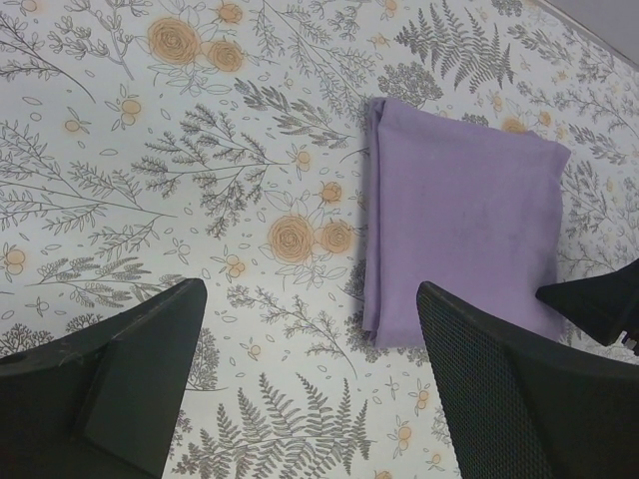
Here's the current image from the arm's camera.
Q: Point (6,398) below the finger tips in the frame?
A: yes
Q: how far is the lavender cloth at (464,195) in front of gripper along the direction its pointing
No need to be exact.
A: 0.20 meters
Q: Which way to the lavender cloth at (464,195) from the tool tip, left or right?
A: right
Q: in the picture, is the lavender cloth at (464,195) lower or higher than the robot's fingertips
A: higher
